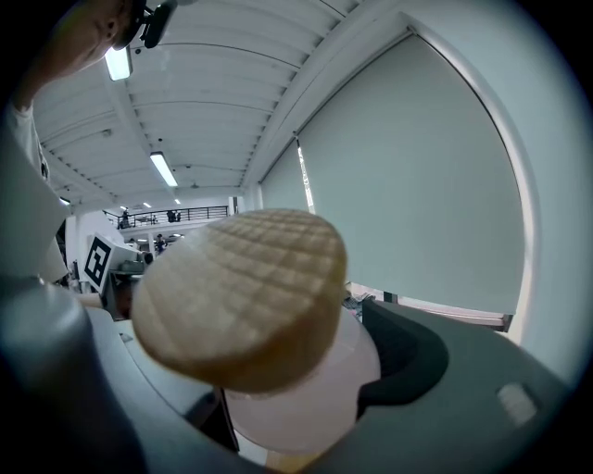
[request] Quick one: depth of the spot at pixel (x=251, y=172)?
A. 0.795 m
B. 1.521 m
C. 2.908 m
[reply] C
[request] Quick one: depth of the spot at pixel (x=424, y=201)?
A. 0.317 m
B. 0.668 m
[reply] B
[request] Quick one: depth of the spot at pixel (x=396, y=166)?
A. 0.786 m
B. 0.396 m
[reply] A
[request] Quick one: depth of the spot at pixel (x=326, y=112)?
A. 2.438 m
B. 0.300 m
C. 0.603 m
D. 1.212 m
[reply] D
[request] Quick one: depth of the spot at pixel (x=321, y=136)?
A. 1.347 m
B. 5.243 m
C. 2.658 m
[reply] A
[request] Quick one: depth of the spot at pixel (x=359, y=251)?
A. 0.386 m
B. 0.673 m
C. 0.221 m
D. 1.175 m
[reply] D
